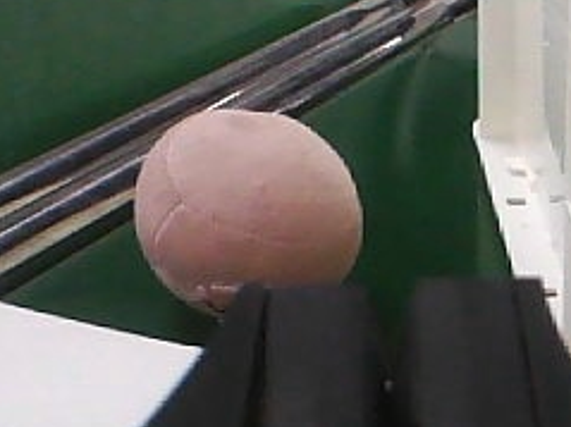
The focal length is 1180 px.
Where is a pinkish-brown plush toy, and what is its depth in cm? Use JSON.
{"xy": [242, 194], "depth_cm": 38.7}
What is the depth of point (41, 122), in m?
0.63
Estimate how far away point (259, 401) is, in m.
0.09
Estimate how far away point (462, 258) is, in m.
0.48
